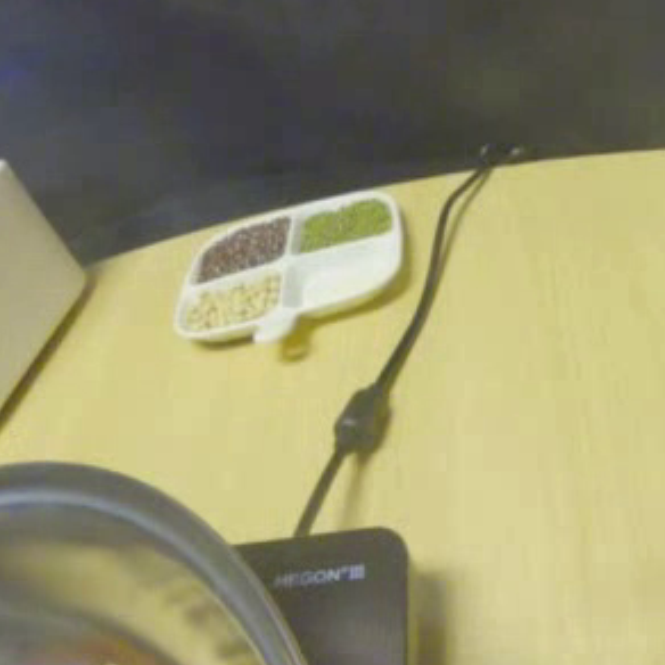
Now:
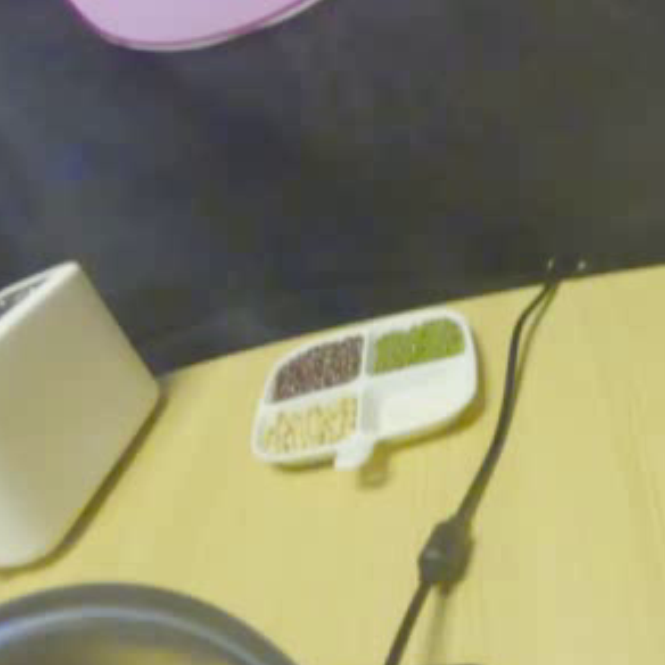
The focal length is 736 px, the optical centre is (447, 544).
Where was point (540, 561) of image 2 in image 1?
[459, 431]
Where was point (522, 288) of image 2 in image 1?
[454, 172]
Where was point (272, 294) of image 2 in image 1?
[201, 184]
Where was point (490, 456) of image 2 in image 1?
[412, 329]
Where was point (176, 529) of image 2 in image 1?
[98, 409]
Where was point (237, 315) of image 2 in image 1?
[166, 205]
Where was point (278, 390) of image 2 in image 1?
[203, 271]
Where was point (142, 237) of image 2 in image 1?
[71, 134]
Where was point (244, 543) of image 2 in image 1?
[164, 425]
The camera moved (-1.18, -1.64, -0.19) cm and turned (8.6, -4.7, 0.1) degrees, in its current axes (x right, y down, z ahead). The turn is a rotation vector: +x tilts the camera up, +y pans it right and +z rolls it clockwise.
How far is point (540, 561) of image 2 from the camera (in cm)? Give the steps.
Match in image 1: (459, 431)
Lens distortion: too large to triangulate
Estimated depth ~ 37.3 cm
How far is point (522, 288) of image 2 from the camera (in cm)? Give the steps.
Match in image 1: (454, 172)
Lens distortion: too large to triangulate
Estimated depth ~ 60.1 cm
